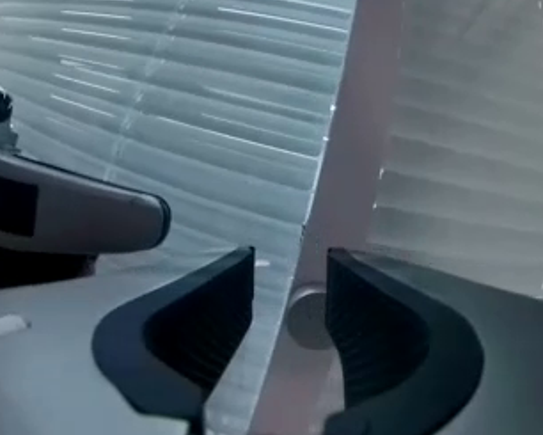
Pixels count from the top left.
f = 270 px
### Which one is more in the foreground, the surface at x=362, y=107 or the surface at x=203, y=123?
The surface at x=362, y=107 sits closer.

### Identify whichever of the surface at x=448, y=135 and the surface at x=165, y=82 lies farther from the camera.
Looks like the surface at x=165, y=82.

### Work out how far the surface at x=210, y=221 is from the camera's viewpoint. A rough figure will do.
188 millimetres, roughly.

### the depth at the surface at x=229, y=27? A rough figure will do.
About 176 millimetres.

